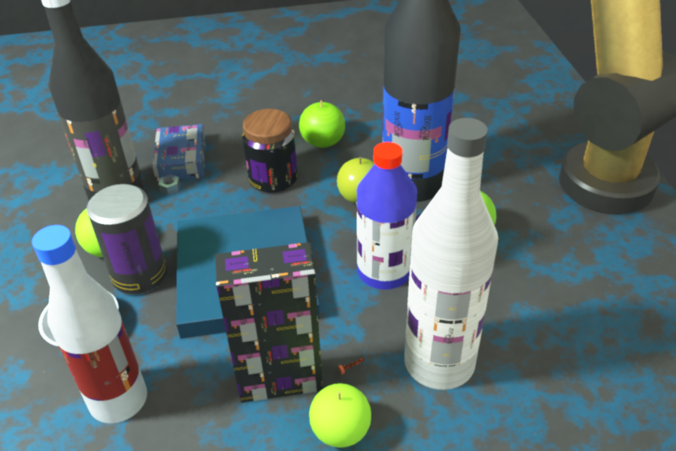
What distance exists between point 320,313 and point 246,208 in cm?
21.3

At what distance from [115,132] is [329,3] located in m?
0.664

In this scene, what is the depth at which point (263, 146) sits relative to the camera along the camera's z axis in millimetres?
913

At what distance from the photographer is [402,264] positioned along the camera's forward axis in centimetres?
81.3

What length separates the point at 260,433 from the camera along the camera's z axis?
27.47 inches

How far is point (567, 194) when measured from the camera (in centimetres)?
94.4

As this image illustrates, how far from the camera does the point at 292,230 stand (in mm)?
874

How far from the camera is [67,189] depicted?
0.986 meters

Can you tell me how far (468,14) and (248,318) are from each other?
91.9 centimetres

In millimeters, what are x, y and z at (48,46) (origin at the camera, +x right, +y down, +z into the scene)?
(-531, -329, 1291)

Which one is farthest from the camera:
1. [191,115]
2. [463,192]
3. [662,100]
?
[191,115]

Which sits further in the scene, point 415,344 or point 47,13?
point 47,13

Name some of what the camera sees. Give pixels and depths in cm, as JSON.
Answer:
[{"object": "bottle", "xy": [89, 331], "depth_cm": 61.8}, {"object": "can", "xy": [127, 238], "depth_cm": 77.3}]

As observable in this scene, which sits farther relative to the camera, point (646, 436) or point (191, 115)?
point (191, 115)

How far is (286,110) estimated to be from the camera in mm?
1116

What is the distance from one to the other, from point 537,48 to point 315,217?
1.900 feet

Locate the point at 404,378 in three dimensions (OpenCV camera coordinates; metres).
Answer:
(0.070, 0.161, 0.742)

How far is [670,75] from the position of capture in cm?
83.6
